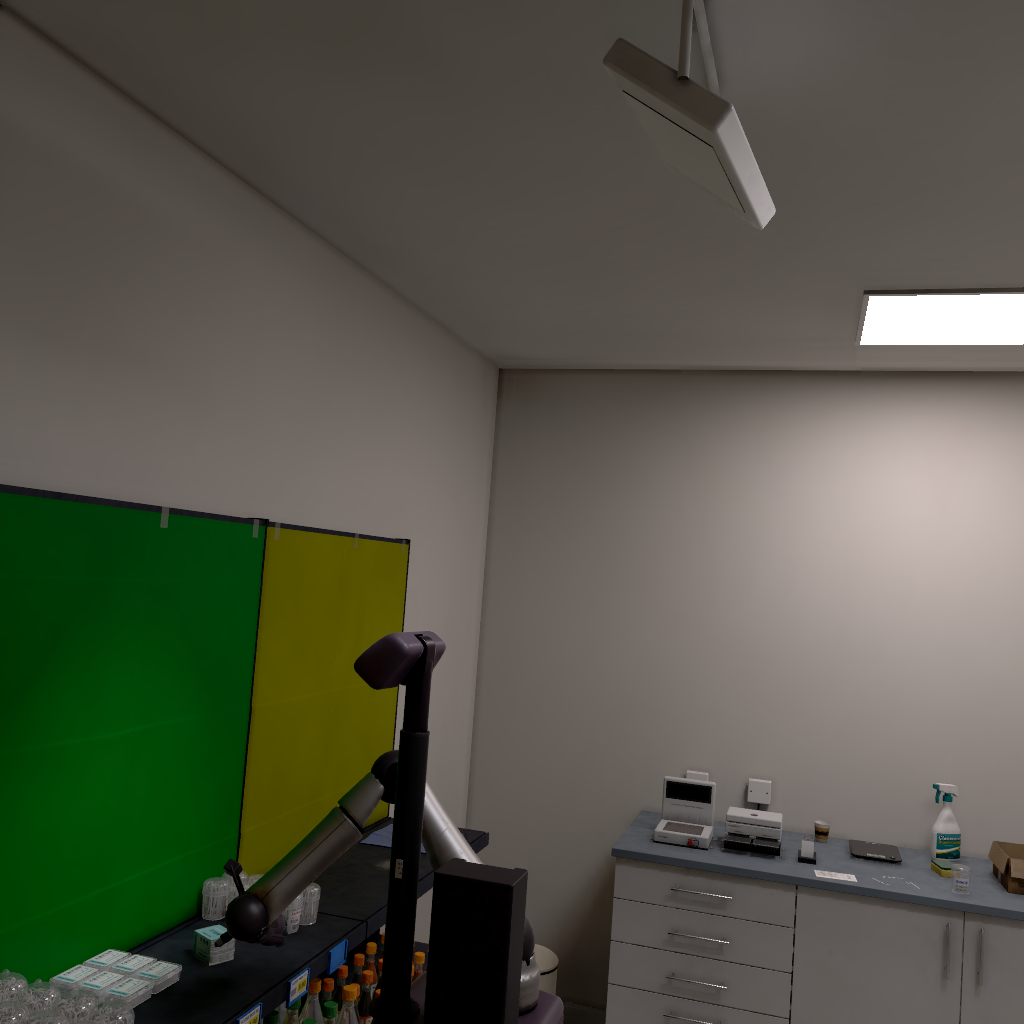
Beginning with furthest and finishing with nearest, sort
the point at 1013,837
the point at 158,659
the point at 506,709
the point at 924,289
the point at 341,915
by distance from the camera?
the point at 506,709 → the point at 1013,837 → the point at 924,289 → the point at 341,915 → the point at 158,659

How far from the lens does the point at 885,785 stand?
364.8 centimetres

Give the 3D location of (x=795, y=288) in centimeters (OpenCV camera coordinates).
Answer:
(83.1, -65.5, 284.1)

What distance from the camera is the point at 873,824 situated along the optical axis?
11.970 ft

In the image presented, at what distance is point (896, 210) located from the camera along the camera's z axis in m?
2.22

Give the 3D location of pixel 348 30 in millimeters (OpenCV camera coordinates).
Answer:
(-276, -813, 1637)

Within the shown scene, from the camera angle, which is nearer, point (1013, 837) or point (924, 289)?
point (924, 289)

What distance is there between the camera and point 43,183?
5.711ft

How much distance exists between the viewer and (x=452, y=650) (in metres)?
3.86

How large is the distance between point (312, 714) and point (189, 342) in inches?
42.79

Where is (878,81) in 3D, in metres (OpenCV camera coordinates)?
(0.634, -0.745, 1.677)

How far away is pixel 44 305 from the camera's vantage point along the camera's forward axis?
175.7 cm

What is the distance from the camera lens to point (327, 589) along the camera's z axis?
107.56 inches

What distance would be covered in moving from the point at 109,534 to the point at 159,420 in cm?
31.4

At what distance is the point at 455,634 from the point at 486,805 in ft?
2.58

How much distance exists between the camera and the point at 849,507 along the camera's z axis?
12.361 feet

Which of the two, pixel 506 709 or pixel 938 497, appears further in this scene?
pixel 506 709

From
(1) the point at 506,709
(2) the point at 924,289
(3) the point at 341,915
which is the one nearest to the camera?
(3) the point at 341,915

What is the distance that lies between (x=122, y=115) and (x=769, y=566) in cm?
280.7

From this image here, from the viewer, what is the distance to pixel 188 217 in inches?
84.20

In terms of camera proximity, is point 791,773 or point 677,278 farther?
point 791,773

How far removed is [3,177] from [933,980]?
129.30 inches

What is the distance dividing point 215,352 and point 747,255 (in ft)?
4.58
